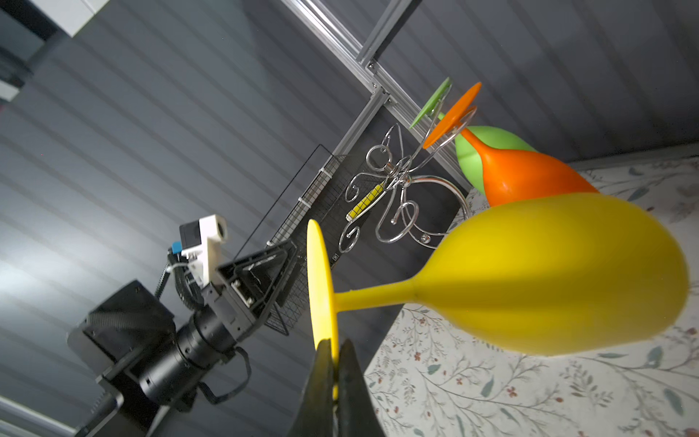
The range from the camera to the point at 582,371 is 316 millimeters.
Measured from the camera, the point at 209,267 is 283 millimeters away.
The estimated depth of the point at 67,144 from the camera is 495 millimeters.
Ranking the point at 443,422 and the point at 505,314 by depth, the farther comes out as the point at 443,422.
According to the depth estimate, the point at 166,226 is 546 millimeters from the camera.
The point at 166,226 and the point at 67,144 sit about 234 millimeters from each other.
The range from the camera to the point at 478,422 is 374 millimeters.
